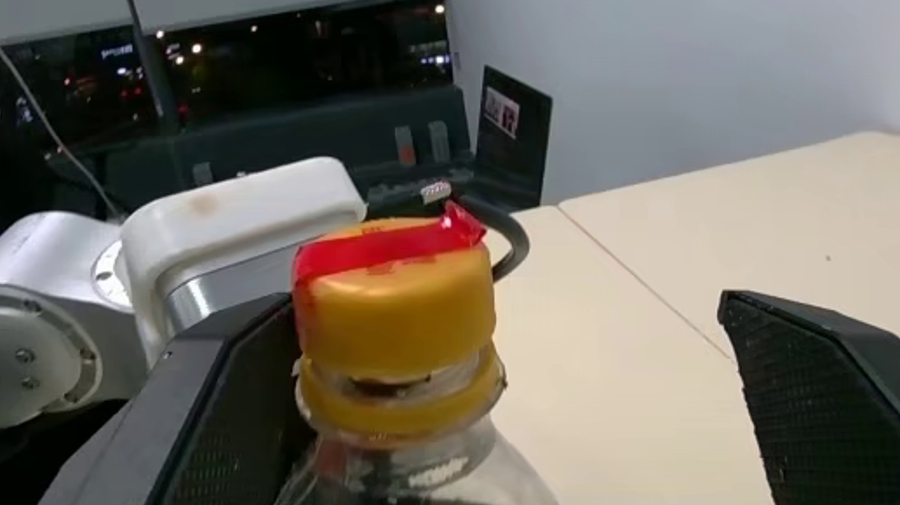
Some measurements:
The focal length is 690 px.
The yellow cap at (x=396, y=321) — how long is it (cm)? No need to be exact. 3 centimetres
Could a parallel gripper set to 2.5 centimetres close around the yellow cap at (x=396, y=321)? yep
